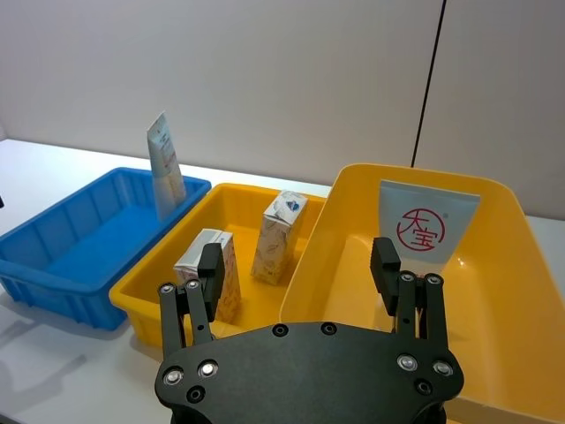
How far from the camera would you say the point at 278,230 is (inches)? -> 14.7
I'd like the distance from the camera to the point at 49,390. [inches] -> 12.7
the depth at the point at 47,71 (inches)? -> 27.3
